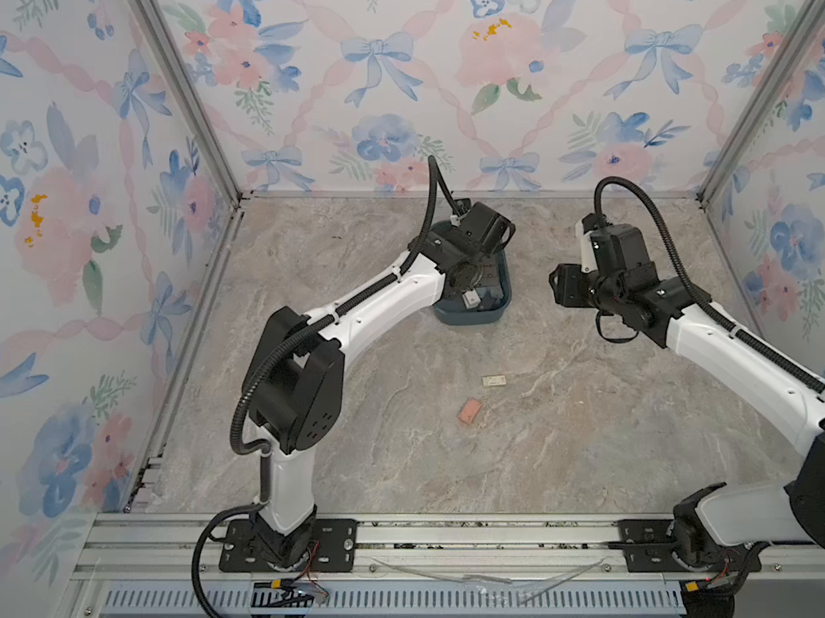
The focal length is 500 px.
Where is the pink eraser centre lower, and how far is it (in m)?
(471, 406), 0.889 m
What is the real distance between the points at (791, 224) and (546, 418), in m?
0.621
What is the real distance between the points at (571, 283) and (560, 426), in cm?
28.6
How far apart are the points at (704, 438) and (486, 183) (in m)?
0.713
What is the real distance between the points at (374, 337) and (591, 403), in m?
0.525
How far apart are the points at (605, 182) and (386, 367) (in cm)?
53.0
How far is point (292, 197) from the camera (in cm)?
122.3
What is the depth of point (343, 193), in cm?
126.0
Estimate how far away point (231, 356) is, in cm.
95.5
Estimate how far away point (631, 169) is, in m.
1.210
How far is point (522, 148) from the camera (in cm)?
116.1
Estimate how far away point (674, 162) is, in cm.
119.3
